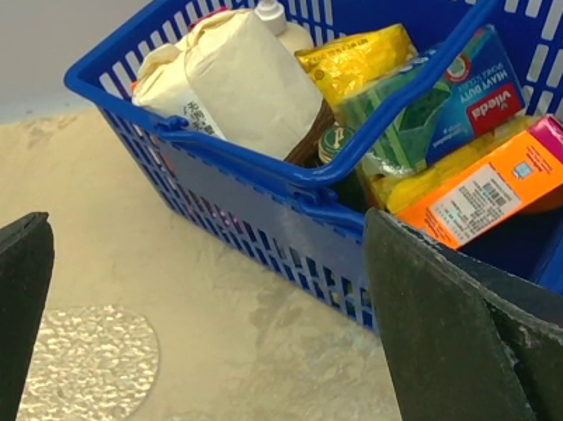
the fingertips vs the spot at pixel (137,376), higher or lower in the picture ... higher
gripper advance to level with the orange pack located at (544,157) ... 14.4cm
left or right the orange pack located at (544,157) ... right
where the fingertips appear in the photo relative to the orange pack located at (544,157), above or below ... below
